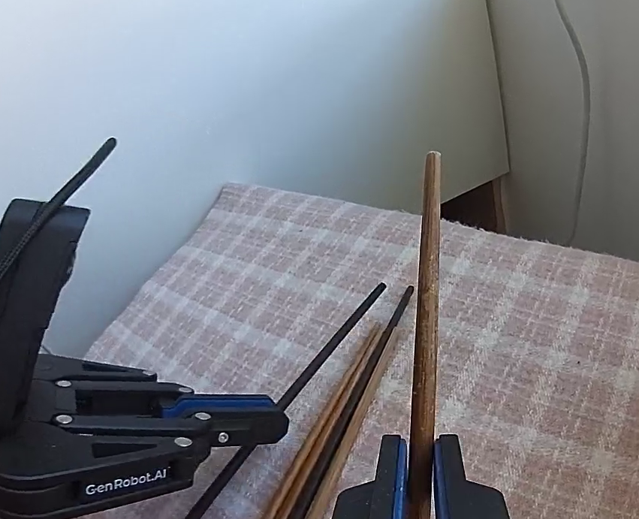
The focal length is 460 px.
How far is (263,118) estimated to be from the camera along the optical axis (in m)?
0.438

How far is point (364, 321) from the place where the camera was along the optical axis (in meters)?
0.276

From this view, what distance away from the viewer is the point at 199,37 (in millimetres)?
375

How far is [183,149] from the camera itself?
42.5 cm

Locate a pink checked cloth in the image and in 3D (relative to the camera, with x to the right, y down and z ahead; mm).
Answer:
(579, 357), at (131, 48, 205)

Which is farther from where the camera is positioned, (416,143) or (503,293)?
(416,143)

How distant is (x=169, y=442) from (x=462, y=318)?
6.72 inches

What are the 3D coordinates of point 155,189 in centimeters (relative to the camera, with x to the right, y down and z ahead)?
(-16.3, -7.2, 43.5)

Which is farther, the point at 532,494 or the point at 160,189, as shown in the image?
the point at 160,189

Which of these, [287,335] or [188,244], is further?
[188,244]

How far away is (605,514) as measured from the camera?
0.471ft

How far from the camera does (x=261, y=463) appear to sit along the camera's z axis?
22.8cm

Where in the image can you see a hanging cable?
(586,82)

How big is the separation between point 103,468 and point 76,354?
0.427 m

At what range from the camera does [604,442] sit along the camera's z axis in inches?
6.57

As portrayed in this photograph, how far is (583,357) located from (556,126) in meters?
0.313

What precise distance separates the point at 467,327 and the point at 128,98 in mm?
348

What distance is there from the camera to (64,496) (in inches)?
4.64

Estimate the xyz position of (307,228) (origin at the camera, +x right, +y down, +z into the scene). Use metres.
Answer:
(-0.010, -0.024, 0.366)
